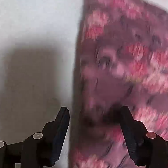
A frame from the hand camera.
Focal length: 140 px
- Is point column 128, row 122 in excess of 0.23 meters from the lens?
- No.
